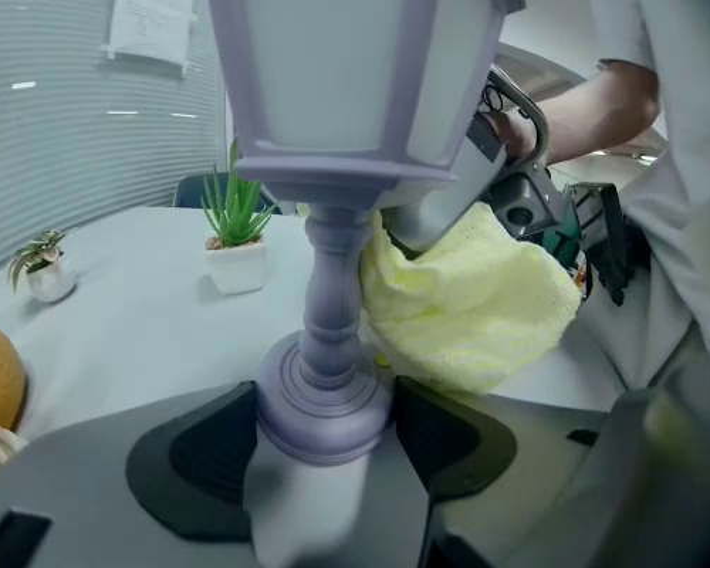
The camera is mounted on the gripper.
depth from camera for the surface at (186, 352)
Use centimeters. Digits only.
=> 11.4
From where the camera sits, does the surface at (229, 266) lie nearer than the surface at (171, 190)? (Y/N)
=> Y
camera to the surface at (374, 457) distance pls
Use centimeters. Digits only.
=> 8.2
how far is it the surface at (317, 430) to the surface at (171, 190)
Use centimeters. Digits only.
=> 92.9
